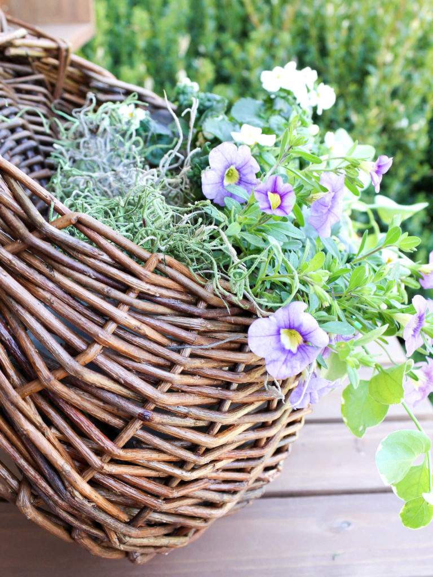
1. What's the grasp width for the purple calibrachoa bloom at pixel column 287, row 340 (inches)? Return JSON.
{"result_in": 1.1}
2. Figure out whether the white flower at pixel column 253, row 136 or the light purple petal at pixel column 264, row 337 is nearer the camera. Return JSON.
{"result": "light purple petal"}
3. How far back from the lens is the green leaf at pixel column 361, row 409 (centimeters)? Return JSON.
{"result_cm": 34.9}
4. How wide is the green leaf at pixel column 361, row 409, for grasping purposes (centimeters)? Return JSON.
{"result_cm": 2.0}
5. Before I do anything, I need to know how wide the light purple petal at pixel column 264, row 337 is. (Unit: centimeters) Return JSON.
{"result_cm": 1.5}
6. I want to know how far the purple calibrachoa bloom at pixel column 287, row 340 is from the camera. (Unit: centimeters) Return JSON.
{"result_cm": 30.8}
